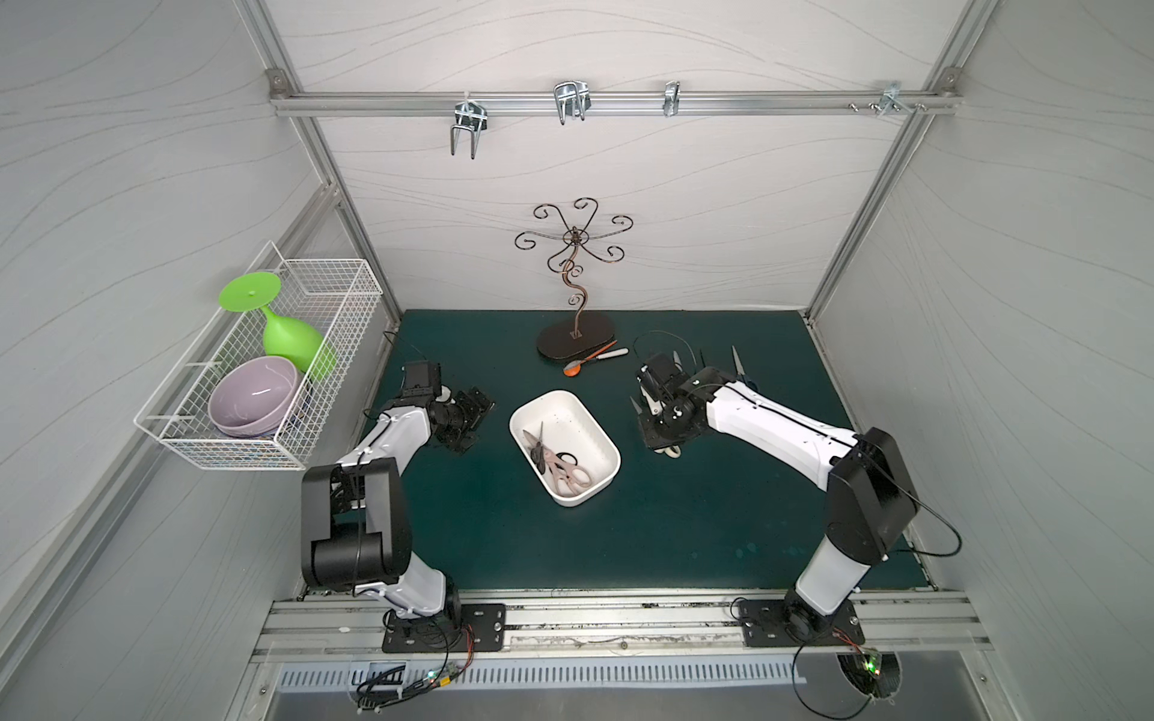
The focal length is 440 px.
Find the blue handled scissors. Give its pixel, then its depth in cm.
(740, 369), 111.5 cm
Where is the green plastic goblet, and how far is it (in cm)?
(300, 342), 64.2 cm
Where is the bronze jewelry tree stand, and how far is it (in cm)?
(582, 336), 116.5 cm
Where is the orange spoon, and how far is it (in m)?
(571, 369), 1.113 m
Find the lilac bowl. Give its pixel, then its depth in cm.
(252, 395), 62.8 cm
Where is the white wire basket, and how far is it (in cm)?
(259, 382), 62.4 cm
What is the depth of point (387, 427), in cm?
58.9
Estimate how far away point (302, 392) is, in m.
0.597
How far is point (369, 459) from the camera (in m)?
0.495
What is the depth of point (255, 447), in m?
0.558
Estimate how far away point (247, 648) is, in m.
0.734
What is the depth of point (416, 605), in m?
0.594
